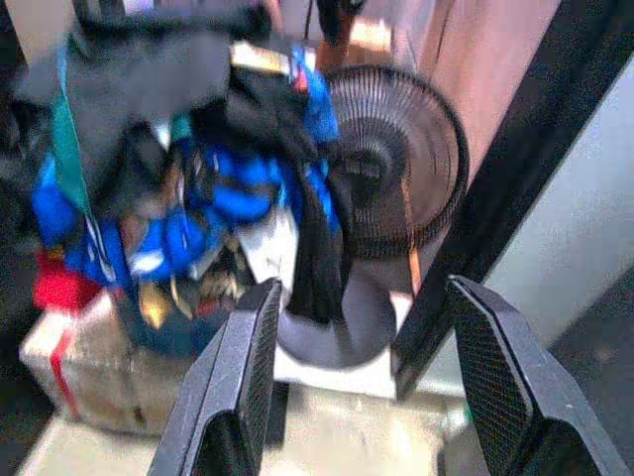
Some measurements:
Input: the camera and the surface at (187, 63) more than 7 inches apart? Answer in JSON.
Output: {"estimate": true}
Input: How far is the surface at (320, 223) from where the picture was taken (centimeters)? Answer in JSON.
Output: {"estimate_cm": 49.3}
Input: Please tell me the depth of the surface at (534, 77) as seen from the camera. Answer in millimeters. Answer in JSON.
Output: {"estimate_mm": 500}
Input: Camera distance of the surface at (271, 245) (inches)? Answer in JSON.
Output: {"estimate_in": 16.5}
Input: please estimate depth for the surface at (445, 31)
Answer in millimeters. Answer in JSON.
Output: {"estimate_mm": 1157}
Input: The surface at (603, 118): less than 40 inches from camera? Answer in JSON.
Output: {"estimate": true}
